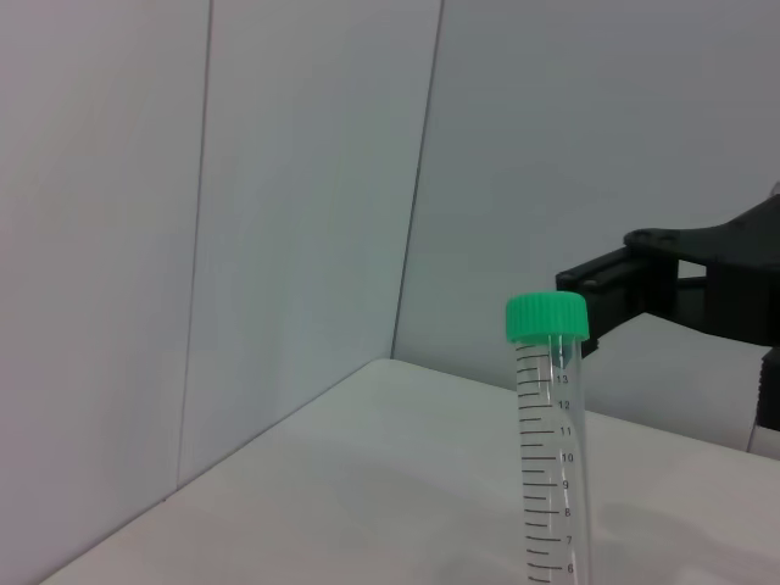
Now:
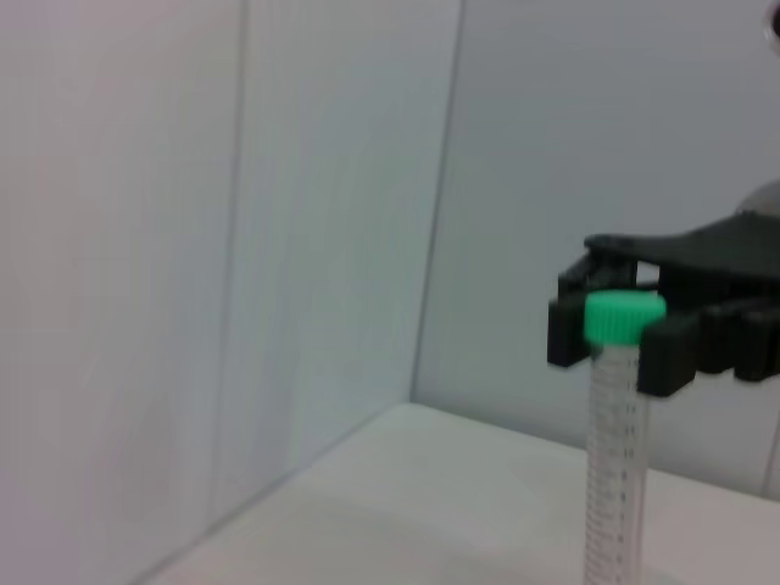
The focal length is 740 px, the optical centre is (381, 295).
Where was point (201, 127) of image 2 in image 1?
[164, 46]
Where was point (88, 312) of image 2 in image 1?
[37, 248]
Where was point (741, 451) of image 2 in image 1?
[729, 407]
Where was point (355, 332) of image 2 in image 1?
[334, 283]
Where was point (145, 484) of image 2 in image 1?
[107, 438]
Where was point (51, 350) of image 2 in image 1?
out of view
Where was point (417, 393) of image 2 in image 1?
[397, 348]
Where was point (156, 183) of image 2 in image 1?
[113, 106]
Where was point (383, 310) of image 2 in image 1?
[363, 261]
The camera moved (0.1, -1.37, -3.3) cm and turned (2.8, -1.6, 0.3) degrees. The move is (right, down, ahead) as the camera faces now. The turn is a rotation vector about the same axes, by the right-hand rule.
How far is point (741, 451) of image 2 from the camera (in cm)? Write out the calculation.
Same point in image 1: (729, 407)
Lens distortion: small
Without the rotation = (729, 407) rotated by (-2.8, 1.6, -0.3) degrees = (758, 444)
Disparity in x = 758 - 741 = 17 px
Pixels from centre = 758 - 381 = 377 px
Depth = (focal length · move right - pixels from centre · move ahead) / disparity = (740 · 0.1 - 377 · (-3.3)) / 17 = (74 - (-1244.1)) / 17 = 1318.1 / 17 = 77.5 cm
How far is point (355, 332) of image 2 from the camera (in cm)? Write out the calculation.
Same point in image 1: (334, 283)
Lens distortion: small
Without the rotation = (334, 283) rotated by (-2.8, 1.6, -0.3) degrees = (355, 319)
Disparity in y = 319 - 332 = -13 px
Pixels from centre = 319 - 295 = 24 px
Depth = (focal length · move down - pixels from centre · move ahead) / disparity = (740 · (-1.37) - 24 · (-3.3)) / (-13) = (-1013.8 - (-79.2)) / (-13) = -934.6 / (-13) = 71.9 cm
